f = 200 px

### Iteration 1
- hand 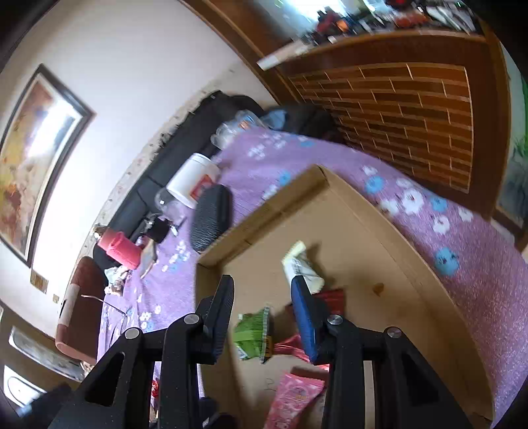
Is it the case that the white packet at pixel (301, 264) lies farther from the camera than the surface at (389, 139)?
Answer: no
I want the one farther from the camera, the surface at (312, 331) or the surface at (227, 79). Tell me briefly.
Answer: That would be the surface at (227, 79).

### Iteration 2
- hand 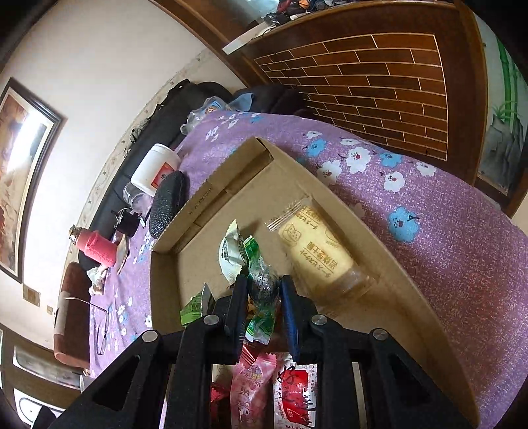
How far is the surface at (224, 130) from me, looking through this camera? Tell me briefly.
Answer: It's roughly 0.352 m from the lens.
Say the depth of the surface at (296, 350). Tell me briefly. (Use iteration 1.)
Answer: It's 0.131 m away.
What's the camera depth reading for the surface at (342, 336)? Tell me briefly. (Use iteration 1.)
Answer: Looks like 0.068 m.
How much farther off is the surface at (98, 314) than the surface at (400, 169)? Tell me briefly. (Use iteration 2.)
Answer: 0.356 m more distance.
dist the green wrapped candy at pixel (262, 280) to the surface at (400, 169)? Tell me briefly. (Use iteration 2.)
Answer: That's roughly 0.126 m.
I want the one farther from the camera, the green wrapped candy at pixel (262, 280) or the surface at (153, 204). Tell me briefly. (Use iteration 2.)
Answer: The surface at (153, 204) is further away.
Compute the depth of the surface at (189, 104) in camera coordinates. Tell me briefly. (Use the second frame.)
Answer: Somewhere near 1.161 m.
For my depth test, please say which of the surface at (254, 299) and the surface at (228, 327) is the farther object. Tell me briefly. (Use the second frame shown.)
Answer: The surface at (254, 299) is the more distant one.
